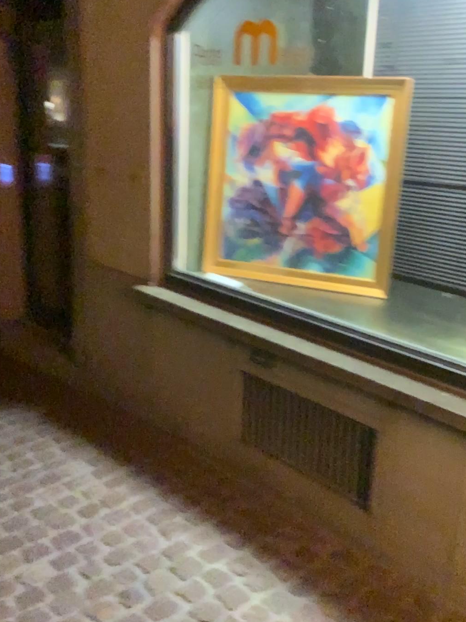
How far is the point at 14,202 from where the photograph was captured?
4548 mm

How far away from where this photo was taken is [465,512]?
2235 millimetres

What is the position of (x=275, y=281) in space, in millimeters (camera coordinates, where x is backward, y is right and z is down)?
(-3347, 196, -134)

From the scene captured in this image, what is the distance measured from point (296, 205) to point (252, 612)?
68.1 inches

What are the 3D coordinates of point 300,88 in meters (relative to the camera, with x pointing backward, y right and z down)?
(-2.69, 0.25, -0.82)

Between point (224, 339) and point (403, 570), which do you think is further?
point (224, 339)

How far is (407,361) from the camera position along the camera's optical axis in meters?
2.41

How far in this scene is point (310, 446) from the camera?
2.80 metres

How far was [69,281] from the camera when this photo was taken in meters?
4.74

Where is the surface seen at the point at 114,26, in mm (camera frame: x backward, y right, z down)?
(-3301, -536, -1282)

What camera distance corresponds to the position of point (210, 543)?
263 cm

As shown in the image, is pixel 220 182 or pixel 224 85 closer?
pixel 224 85

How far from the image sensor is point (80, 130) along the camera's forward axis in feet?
11.8

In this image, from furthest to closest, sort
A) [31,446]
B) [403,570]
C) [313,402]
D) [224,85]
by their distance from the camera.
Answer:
[31,446] > [224,85] > [313,402] > [403,570]

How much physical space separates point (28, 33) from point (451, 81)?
8.32 ft

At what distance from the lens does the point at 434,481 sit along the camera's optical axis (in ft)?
7.58

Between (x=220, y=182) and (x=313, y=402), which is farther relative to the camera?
(x=220, y=182)

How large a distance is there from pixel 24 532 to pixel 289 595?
99 centimetres

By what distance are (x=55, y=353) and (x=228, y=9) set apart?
7.19ft

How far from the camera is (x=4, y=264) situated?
4.63 m

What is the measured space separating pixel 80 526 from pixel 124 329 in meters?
1.11

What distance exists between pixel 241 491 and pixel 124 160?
157cm

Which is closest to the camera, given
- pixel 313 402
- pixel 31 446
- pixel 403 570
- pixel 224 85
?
pixel 403 570
